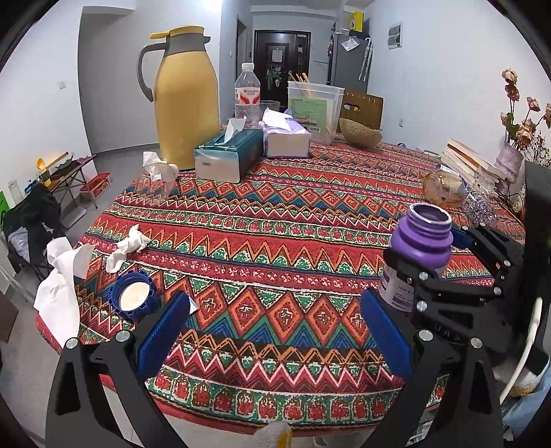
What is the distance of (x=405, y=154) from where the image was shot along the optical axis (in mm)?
594

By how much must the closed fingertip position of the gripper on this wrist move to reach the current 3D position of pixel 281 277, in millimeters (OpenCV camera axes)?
(9, 12, 84)

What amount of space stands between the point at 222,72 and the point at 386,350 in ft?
9.767

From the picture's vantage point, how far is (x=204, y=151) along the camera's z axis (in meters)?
0.332

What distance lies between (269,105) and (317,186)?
321 mm

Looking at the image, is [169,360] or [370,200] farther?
[370,200]

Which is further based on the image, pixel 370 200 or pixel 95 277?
pixel 370 200

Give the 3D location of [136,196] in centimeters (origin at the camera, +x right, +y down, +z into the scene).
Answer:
(-24.9, -6.4, 32.2)

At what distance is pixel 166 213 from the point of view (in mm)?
288

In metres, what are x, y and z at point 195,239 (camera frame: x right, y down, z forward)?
(-0.096, 0.009, 0.249)

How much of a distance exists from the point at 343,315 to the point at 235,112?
53.4cm

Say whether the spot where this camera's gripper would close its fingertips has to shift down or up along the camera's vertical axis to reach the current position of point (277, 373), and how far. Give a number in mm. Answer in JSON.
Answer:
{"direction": "down", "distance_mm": 77}

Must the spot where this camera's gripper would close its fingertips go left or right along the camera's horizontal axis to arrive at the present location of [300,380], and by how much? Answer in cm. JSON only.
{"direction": "right", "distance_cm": 2.2}

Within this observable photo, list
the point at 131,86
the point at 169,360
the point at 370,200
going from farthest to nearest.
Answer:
the point at 131,86
the point at 370,200
the point at 169,360

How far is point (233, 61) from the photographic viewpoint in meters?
2.384

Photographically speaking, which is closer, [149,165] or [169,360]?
[169,360]

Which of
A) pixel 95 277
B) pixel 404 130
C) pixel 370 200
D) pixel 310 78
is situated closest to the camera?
pixel 95 277

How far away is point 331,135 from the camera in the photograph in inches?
21.81

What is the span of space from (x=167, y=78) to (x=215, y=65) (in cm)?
245.3

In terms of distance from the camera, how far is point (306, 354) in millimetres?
153

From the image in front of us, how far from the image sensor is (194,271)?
213mm

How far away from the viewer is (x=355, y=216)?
0.985 ft

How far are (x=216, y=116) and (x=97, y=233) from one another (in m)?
0.320

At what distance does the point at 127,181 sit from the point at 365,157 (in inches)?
93.91

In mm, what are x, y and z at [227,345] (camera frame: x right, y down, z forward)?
(-39, 95, 157)

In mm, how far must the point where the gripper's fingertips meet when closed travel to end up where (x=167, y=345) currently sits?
73

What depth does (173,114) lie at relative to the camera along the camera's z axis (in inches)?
12.67
